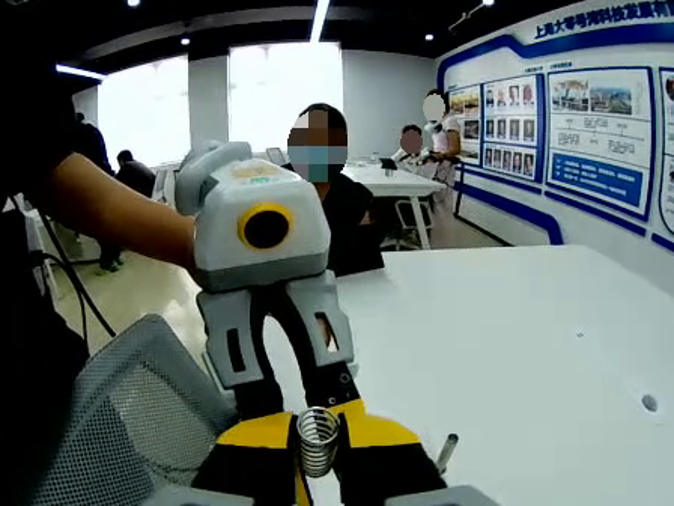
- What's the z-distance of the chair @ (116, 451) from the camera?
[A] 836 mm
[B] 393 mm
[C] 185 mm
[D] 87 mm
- [C]
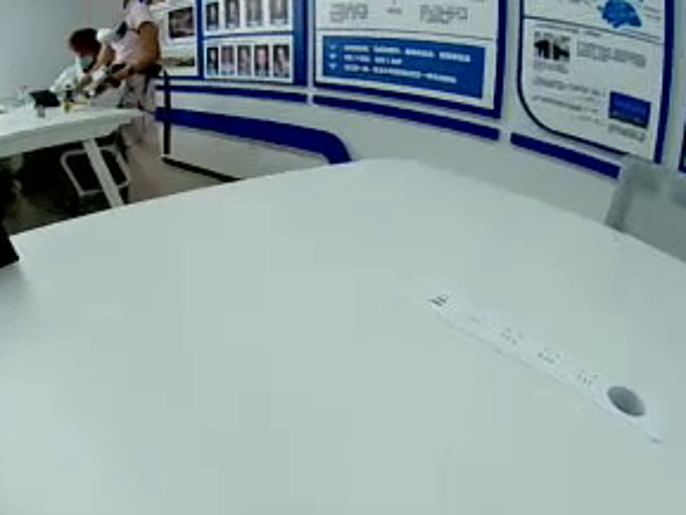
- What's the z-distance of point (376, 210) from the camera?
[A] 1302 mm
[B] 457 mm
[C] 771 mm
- [C]
